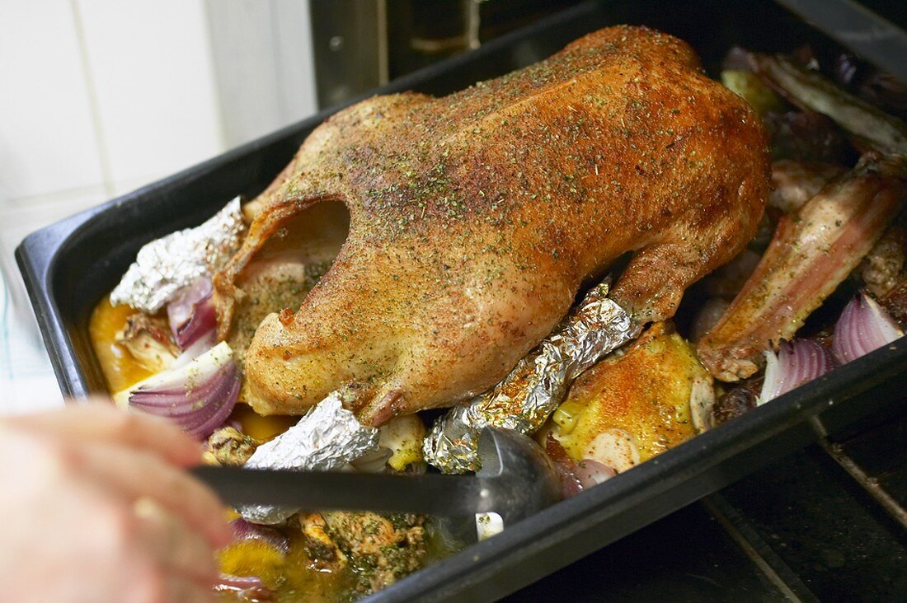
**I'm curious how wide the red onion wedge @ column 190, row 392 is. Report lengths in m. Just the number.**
0.039

